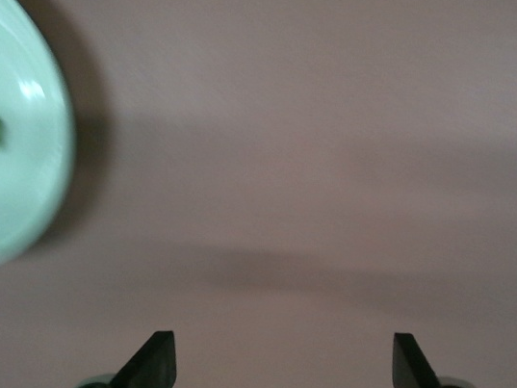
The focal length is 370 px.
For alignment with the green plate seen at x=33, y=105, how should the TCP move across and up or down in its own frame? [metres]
The gripper should go 0.168 m left and 0.125 m up.

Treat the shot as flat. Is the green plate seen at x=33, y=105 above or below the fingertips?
In the shot, the green plate seen at x=33, y=105 is above the fingertips.

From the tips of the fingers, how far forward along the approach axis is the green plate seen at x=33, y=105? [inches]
Roughly 3.4 in.

